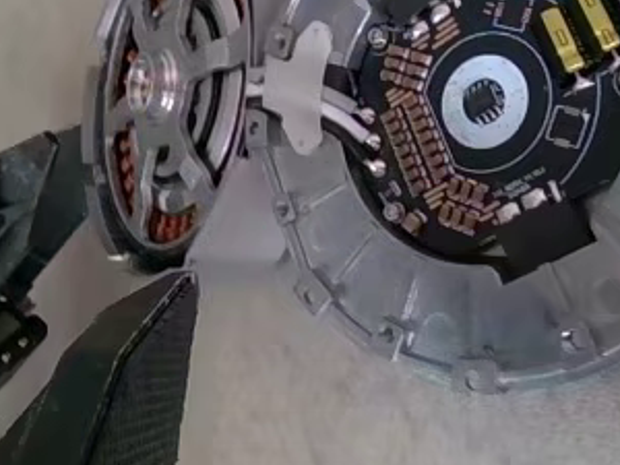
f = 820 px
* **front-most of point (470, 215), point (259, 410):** Point (470, 215).
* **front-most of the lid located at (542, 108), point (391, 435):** The lid located at (542, 108).
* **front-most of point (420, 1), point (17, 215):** Point (420, 1).
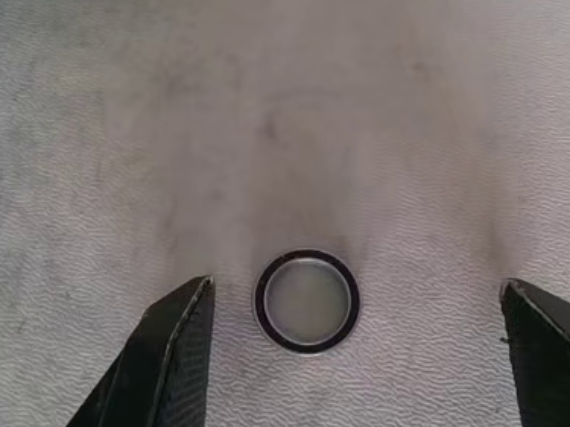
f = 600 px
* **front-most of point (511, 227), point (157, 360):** Point (157, 360).
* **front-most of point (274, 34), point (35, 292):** Point (35, 292).
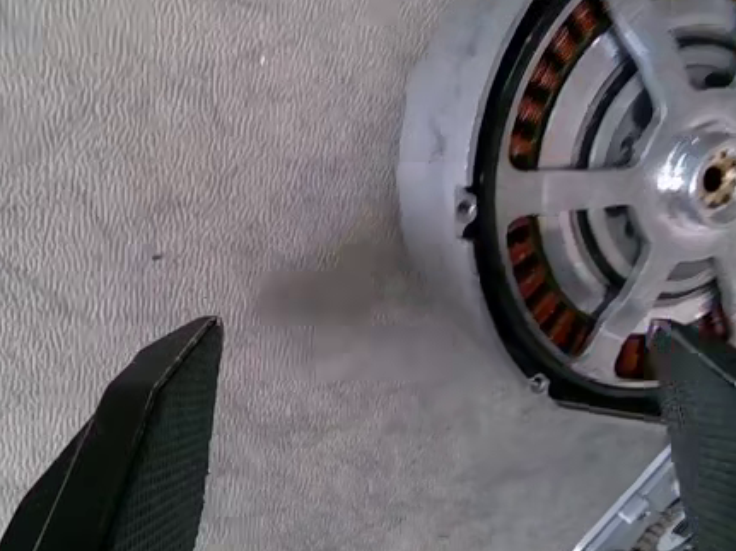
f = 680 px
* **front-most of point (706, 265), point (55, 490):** Point (55, 490).
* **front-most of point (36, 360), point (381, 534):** Point (36, 360).
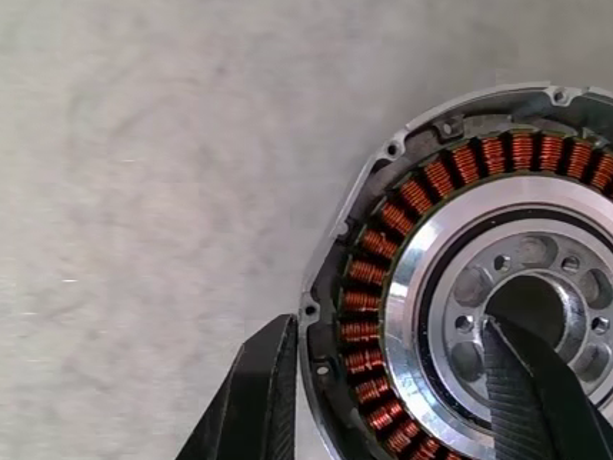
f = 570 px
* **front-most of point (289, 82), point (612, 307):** Point (612, 307).
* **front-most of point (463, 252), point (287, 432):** Point (287, 432).
